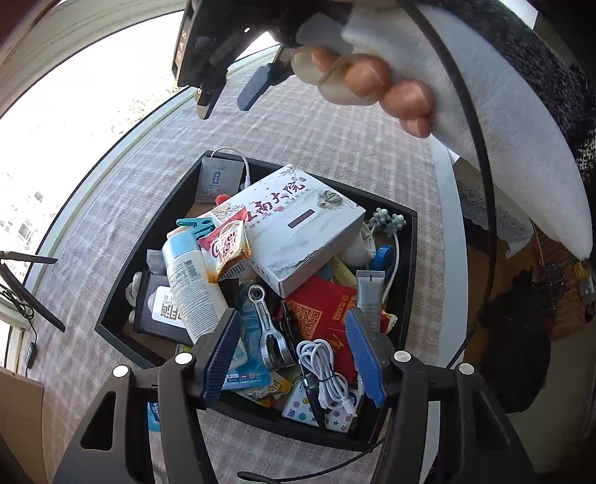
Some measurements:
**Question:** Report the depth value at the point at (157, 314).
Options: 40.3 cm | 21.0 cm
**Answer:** 21.0 cm

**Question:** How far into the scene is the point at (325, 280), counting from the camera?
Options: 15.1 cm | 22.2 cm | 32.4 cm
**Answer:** 22.2 cm

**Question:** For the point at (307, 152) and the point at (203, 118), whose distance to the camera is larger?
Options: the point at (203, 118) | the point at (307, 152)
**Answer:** the point at (307, 152)

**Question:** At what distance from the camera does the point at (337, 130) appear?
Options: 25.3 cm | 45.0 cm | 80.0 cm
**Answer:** 45.0 cm

